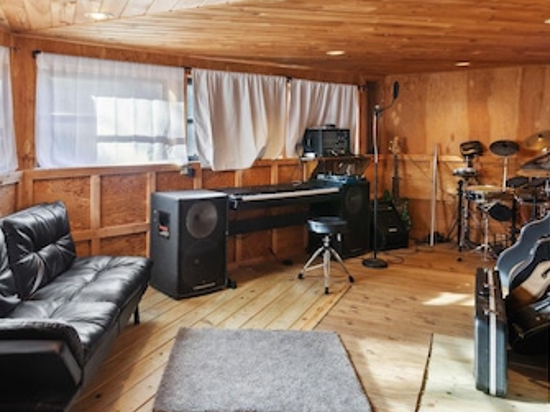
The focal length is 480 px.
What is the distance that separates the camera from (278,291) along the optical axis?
4370 millimetres

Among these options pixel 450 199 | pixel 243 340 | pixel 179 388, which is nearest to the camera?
pixel 179 388

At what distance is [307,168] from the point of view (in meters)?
5.76

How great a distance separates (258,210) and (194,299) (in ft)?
4.46

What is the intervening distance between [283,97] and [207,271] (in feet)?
7.55

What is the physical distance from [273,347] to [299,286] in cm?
133

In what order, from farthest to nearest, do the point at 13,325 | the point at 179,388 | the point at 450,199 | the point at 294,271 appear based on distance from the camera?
the point at 450,199, the point at 294,271, the point at 179,388, the point at 13,325

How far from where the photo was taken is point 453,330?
350 centimetres

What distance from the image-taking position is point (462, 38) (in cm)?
397

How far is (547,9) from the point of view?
9.86 feet

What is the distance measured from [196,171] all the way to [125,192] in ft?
2.59

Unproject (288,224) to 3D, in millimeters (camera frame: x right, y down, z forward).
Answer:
(123, 181, 5267)

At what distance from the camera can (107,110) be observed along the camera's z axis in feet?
13.5

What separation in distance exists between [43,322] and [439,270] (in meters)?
4.05

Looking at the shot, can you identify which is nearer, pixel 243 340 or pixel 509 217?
pixel 243 340

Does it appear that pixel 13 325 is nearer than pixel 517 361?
Yes

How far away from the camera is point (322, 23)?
333 centimetres

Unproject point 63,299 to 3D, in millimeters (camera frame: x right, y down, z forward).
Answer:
(-1311, 570, 2890)

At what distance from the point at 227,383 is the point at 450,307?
2059 millimetres

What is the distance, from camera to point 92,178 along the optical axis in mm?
4087

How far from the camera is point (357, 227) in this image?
18.1 ft

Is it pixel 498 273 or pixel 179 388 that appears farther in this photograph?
pixel 498 273

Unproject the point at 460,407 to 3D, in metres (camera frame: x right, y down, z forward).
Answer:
(0.87, 0.94, 2.43)
